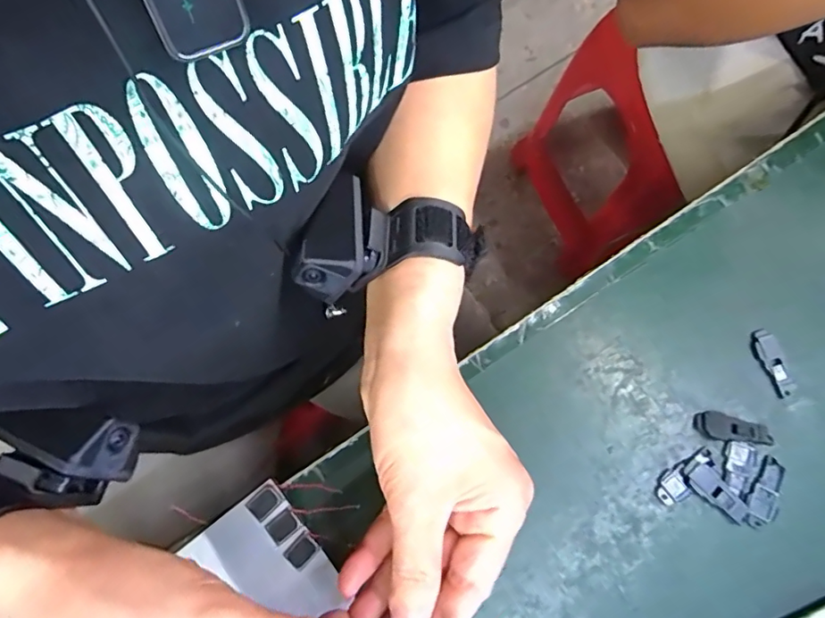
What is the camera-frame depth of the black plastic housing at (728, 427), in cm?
30.6
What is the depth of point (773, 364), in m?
0.314
